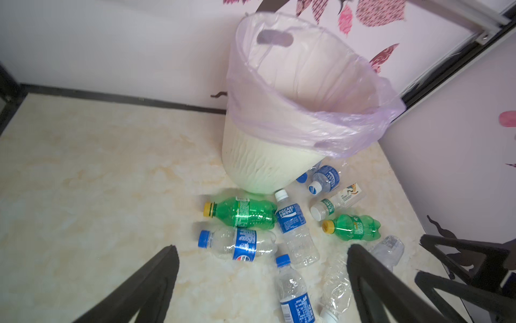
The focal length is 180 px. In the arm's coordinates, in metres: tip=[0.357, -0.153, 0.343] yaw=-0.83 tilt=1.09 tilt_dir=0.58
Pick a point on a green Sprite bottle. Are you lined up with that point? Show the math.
Green Sprite bottle: at (240, 212)
Spot straight below the gripper: (208, 279)
Gap right in the picture ≈ 0.045 m
Gap up in the picture ≈ 0.110 m
Picture right, in the arm's axes = (cos(yaw), sin(yaw)) = (cos(-0.83), sin(-0.83)) = (0.675, -0.738)
Picture up, in the arm's axes = (-sin(yaw), cos(yaw)) = (0.738, 0.675)
Move = gap right × picture right + gap up × picture up = 0.045 × (0.675, -0.738) + 0.110 × (0.738, 0.675) = (0.112, 0.041) m
New position = tip + move = (0.357, -0.153) + (0.112, 0.041) = (0.469, -0.112) m
Distance to move = √(0.112² + 0.041²) = 0.119 m
Lined up (within 0.02 m)? 0.119 ≥ 0.02, so no
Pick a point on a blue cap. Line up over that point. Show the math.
Blue cap: at (283, 259)
Spot straight below the gripper: (208, 279)
Gap right in the picture ≈ 0.149 m
Gap up in the picture ≈ 0.032 m
Picture right, in the arm's axes = (cos(yaw), sin(yaw)) = (cos(-0.83), sin(-0.83)) = (0.675, -0.738)
Picture up, in the arm's axes = (-sin(yaw), cos(yaw)) = (0.738, 0.675)
Move = gap right × picture right + gap up × picture up = 0.149 × (0.675, -0.738) + 0.032 × (0.738, 0.675) = (0.124, -0.088) m
New position = tip + move = (0.357, -0.153) + (0.124, -0.088) = (0.481, -0.241) m
Distance to move = √(0.124² + (-0.088)²) = 0.152 m
Lined up to begin with (within 0.02 m)? 0.152 ≥ 0.02, so no
